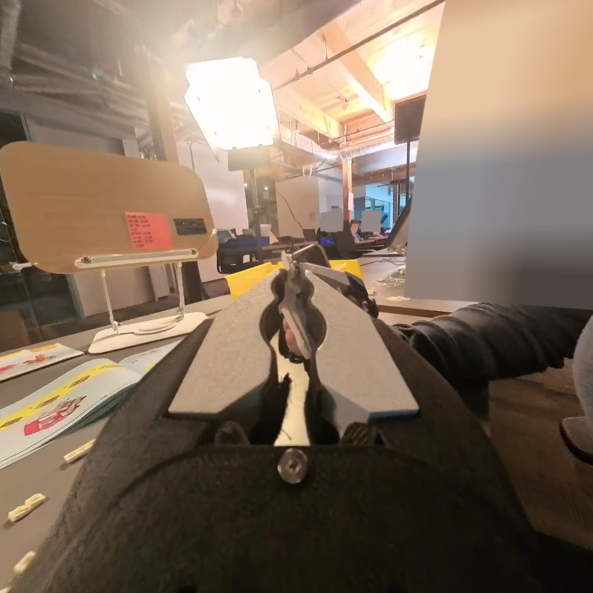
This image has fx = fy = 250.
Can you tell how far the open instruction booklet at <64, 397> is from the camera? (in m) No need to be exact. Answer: Roughly 0.30 m
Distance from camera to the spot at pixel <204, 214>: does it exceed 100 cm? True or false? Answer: False
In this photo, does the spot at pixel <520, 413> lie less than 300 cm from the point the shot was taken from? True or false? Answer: True
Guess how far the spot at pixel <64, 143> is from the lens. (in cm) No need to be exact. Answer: Roughly 309 cm
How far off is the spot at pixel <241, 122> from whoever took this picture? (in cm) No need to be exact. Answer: Roughly 85 cm
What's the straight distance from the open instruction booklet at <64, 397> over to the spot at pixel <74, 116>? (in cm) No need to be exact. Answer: Roughly 437 cm
